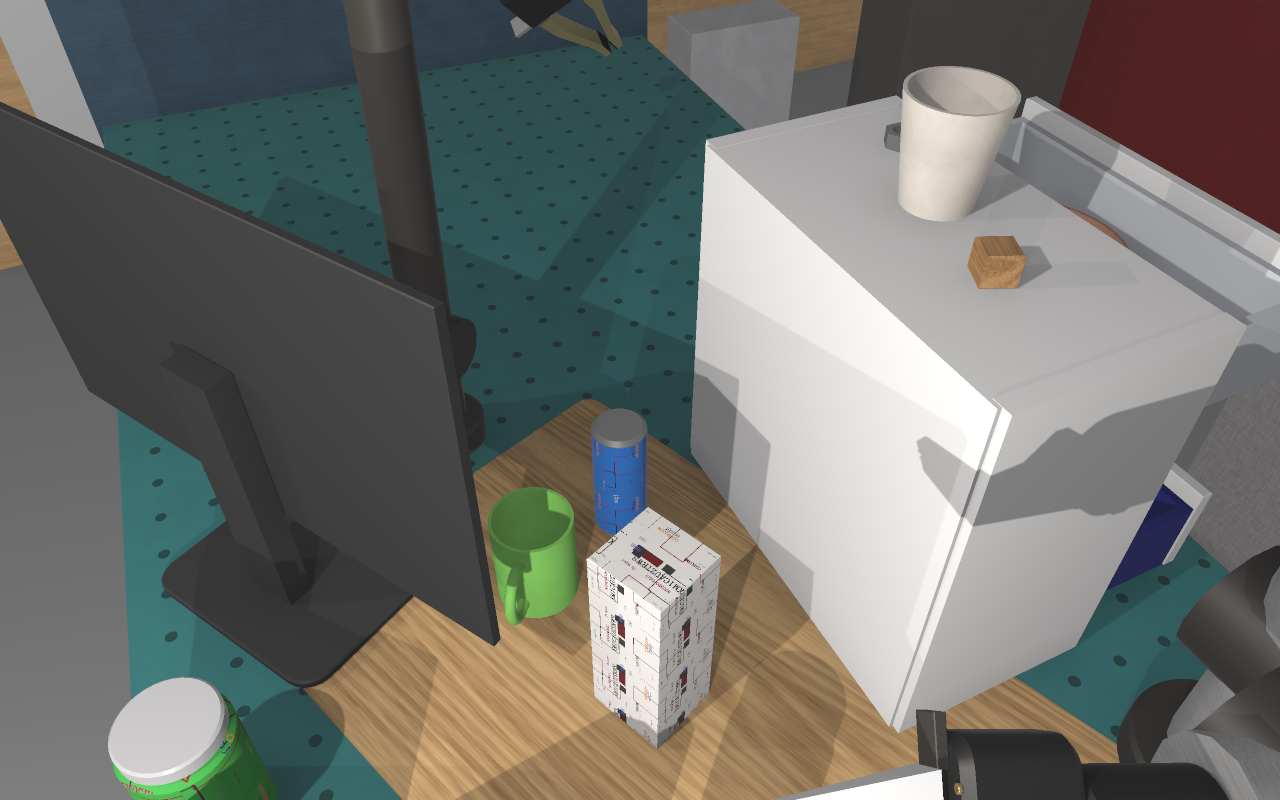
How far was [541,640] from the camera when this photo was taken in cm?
89.1

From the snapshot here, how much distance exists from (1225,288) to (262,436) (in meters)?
0.79

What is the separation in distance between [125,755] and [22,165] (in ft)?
1.47

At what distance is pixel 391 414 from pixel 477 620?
0.20 meters

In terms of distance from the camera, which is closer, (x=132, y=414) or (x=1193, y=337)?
(x=1193, y=337)

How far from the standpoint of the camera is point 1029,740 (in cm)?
43.4

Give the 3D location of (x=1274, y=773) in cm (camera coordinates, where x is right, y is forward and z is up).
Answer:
(28.4, 43.4, -16.7)

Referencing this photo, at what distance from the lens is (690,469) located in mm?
1051

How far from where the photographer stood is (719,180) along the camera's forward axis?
81.7cm

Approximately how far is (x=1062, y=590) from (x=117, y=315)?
2.665ft

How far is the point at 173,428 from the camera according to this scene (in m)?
0.89

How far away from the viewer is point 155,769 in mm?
650

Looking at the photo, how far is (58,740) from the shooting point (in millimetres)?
1674

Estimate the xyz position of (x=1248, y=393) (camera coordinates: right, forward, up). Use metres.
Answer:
(1.124, 1.789, 0.012)

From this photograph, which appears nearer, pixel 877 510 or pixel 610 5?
pixel 877 510

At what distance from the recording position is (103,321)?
838mm

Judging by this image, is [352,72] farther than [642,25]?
No
